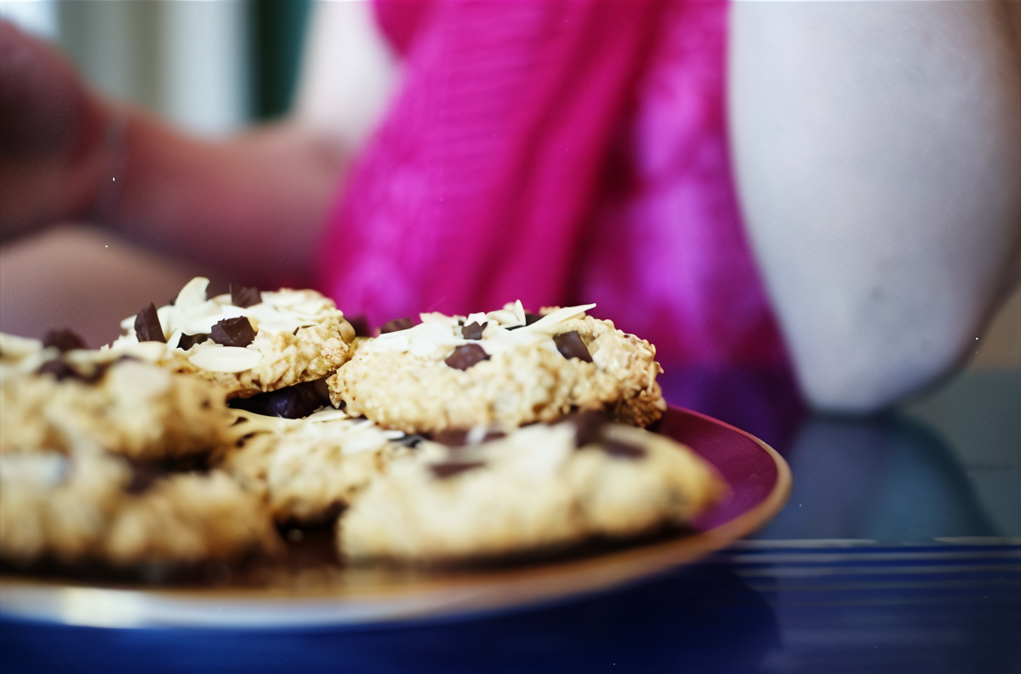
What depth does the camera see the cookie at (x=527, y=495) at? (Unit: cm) It's 18.7 cm away.
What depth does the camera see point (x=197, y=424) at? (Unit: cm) It's 21.1 cm away.
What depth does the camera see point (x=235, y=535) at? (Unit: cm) It's 18.9 cm away.
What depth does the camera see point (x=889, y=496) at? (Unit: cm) It's 26.8 cm away.
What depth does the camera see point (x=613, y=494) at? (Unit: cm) It's 18.8 cm away.
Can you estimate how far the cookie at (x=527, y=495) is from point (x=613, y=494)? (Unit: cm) Just about 1.6 cm.
